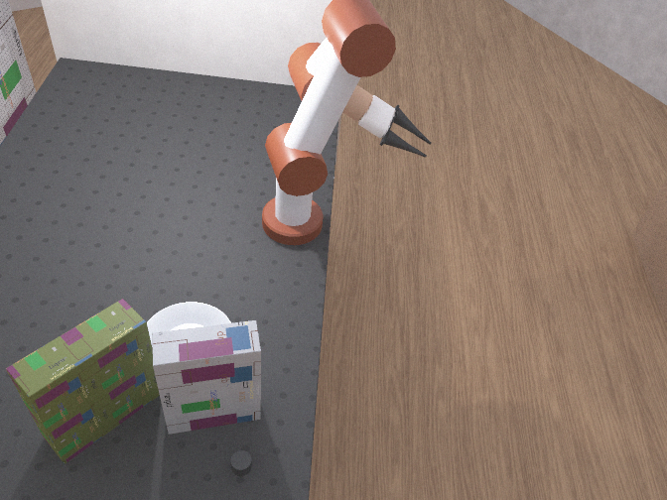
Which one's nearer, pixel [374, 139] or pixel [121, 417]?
Pixel [121, 417].
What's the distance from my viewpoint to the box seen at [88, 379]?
0.92 meters.
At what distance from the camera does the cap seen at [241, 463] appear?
1.00 meters.
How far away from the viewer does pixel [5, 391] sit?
1.08 meters.
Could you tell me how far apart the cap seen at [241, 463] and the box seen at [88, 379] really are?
0.27 meters.
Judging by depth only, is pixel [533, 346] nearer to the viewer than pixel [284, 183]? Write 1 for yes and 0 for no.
0
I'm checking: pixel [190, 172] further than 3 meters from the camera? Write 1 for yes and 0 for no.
0
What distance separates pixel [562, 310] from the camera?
2.16 meters.
